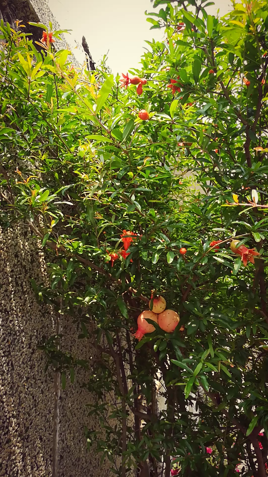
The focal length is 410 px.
> Does a 3.6 cm opening suffice to grasp the green leaf at (104,92) across its width? (Y/N)
Y
> is the unripe pomegranate at (145,324) thinner than 9.8 cm across
(Y/N)
Y
> If you measured the orange-red blossom at (243,252) with a tape, what would you get along its longest side?
5.6 cm
> Please work out how wide the cluster of pomegranates is.
10.2 cm
> What distance is the orange-red blossom at (243,252) from the camera at?
77.0 cm
